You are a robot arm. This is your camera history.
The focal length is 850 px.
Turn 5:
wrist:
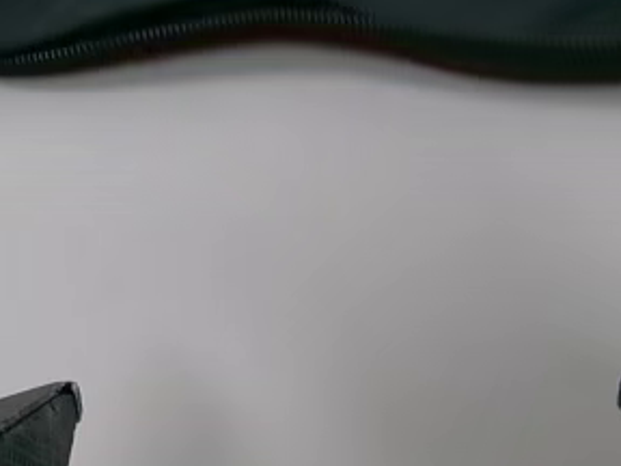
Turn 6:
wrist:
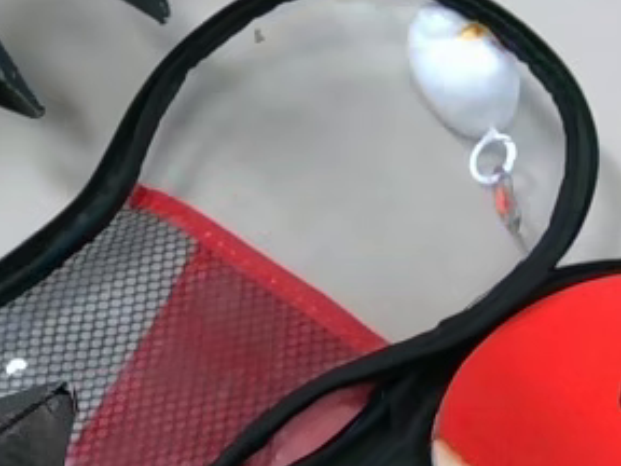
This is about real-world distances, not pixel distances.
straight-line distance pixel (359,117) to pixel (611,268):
5.2 inches
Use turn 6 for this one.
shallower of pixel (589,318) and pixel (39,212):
pixel (589,318)
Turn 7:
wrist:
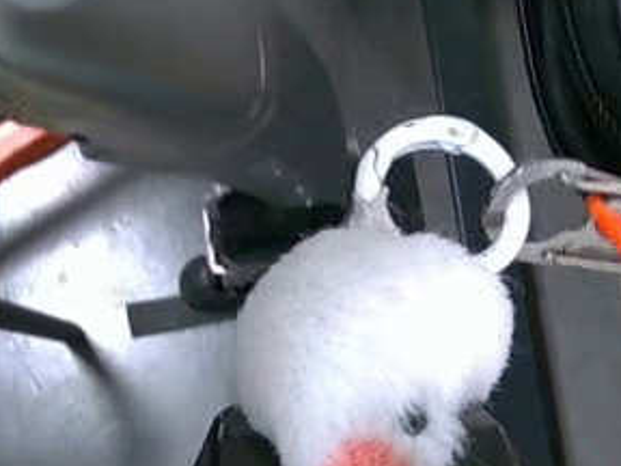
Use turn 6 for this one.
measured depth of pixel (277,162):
14.5 inches
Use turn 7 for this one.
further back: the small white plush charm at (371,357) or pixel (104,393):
pixel (104,393)
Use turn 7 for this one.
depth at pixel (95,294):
44.8 inches
